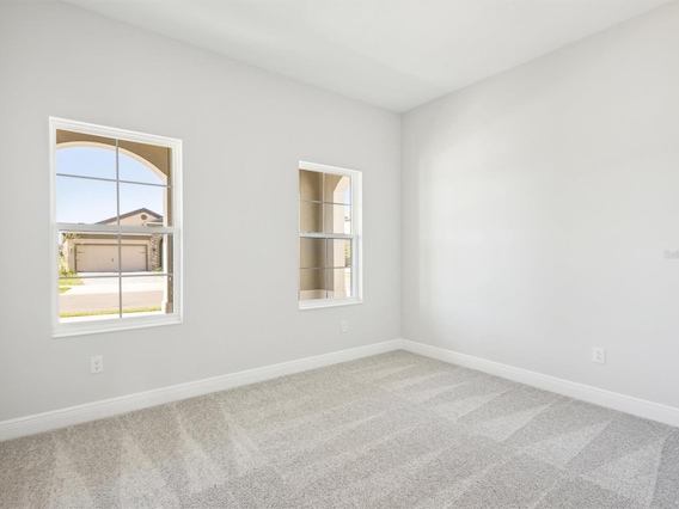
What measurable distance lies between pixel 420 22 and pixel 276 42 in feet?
3.71

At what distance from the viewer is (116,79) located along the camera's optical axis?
8.58 feet

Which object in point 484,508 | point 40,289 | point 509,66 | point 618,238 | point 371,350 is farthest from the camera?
point 371,350

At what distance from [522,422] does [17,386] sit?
3.39 meters

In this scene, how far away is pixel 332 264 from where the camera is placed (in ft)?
13.9

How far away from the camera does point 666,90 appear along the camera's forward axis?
263cm

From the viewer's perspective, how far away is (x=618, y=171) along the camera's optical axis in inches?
112

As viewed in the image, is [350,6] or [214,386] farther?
[214,386]

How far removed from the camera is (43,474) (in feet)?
6.19

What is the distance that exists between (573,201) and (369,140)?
83.9 inches

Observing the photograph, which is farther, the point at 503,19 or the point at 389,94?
the point at 389,94

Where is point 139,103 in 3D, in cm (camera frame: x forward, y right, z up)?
(272, -153, 115)

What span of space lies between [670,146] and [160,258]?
3861 millimetres

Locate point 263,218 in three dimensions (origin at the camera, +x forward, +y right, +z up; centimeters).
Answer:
(338, -72, 34)

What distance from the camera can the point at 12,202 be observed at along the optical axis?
2.25m

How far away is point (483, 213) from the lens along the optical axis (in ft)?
12.2

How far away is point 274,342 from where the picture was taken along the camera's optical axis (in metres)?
3.46

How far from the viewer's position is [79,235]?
262 centimetres

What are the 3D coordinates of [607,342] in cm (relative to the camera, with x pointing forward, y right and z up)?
(291, 206, -68)

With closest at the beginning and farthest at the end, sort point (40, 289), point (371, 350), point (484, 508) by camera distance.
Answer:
point (484, 508)
point (40, 289)
point (371, 350)

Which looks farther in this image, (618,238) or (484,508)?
(618,238)

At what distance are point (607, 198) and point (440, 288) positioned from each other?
1.74m

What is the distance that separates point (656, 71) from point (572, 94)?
52 cm
